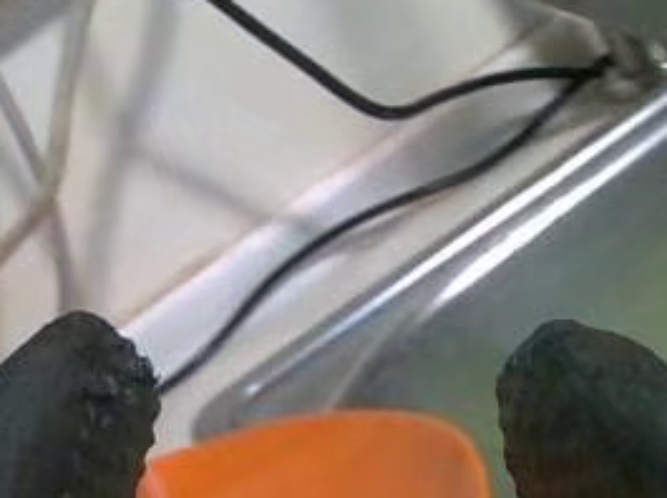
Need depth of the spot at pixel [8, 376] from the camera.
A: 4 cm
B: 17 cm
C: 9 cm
C
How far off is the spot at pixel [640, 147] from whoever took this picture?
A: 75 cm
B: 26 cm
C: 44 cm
C
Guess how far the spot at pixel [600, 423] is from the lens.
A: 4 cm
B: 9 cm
B
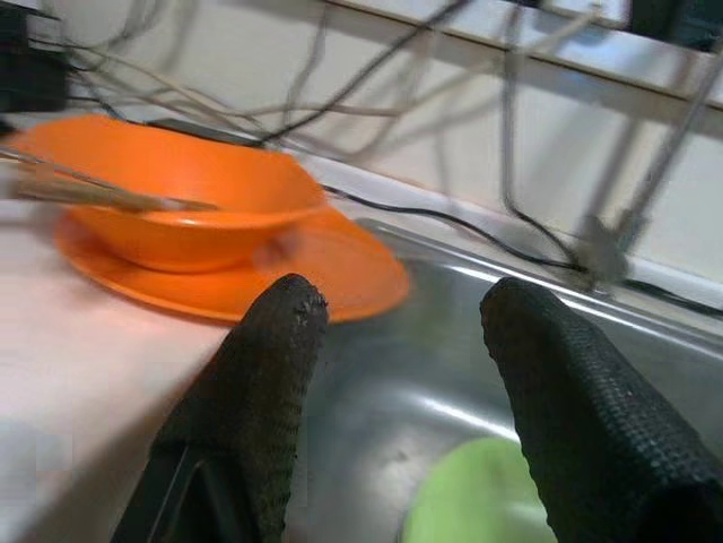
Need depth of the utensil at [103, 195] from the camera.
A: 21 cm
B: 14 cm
A
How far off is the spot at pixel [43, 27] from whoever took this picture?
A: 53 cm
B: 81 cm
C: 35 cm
A
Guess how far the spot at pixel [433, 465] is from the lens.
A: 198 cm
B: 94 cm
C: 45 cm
C
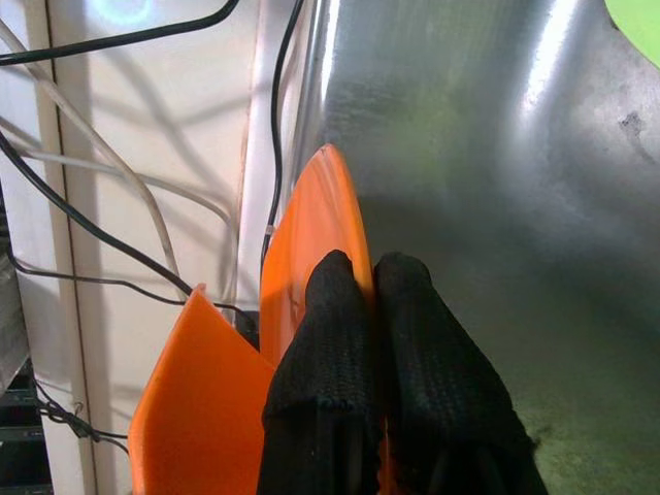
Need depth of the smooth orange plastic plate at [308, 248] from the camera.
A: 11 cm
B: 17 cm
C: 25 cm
B
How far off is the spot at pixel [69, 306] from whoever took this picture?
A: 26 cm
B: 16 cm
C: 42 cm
C
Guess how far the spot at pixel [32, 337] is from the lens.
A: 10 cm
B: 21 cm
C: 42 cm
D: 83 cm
C
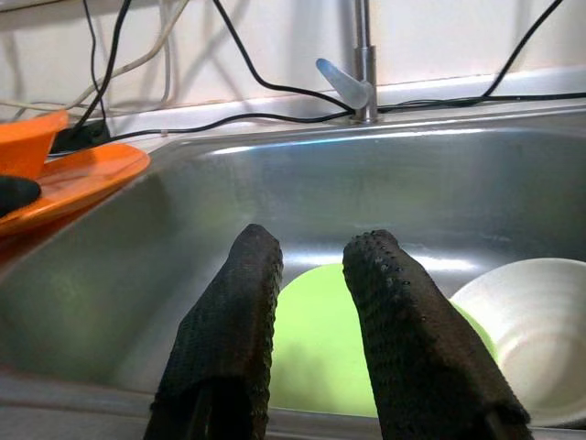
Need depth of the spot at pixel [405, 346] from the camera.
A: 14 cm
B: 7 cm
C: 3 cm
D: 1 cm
B
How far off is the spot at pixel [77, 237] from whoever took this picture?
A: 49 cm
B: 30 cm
B
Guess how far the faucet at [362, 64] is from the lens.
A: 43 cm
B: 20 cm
A
